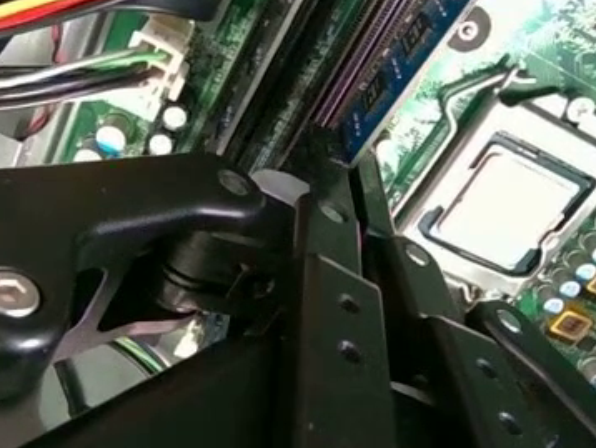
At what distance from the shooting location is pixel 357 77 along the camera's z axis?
16.9cm

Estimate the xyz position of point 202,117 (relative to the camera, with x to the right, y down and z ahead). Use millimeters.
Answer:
(-25, -28, 171)

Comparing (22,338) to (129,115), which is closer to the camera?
(22,338)

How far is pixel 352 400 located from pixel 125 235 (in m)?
0.041

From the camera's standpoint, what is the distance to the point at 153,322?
116mm

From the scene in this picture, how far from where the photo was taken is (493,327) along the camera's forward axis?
0.120 meters

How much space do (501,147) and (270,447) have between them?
5.08 inches

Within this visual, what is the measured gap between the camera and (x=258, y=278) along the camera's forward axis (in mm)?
114

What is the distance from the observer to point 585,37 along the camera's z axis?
0.552 ft

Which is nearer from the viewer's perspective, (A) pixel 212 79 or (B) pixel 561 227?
(A) pixel 212 79

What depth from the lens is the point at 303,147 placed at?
0.530 ft

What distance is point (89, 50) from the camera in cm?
16.9

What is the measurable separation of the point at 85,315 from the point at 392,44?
0.103 m

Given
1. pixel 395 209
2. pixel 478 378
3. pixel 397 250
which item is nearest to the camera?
pixel 478 378

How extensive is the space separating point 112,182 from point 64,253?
0.80 inches

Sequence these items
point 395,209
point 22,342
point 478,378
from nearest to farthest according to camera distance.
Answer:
point 22,342 < point 478,378 < point 395,209

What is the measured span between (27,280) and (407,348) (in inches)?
2.36

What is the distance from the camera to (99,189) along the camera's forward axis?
98mm

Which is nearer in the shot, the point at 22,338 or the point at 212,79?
the point at 22,338

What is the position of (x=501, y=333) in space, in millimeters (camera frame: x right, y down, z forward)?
(36, 20, 119)

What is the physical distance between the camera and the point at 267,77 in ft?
0.541

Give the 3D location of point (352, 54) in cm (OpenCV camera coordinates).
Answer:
(1.4, -4.3, 16.6)

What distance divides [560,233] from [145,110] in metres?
0.123
